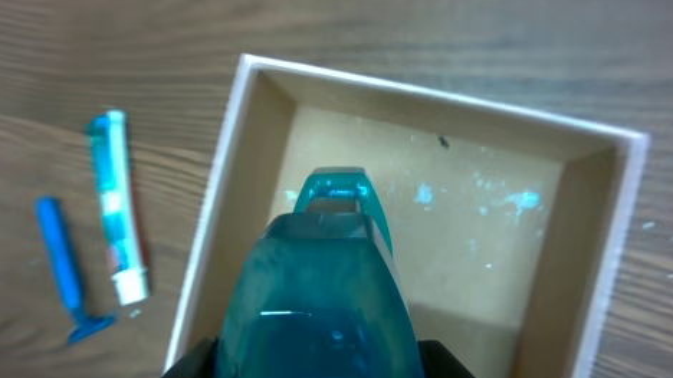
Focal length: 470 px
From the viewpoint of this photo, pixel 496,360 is 30.0 centimeters away.
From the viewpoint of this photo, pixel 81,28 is 36.5 centimeters away.
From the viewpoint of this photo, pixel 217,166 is 23.2 centimeters away.
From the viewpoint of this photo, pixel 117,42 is 35.9 centimeters away.
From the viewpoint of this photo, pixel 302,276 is 8.3 centimeters away.
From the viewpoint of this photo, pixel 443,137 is 31.3 centimeters away.
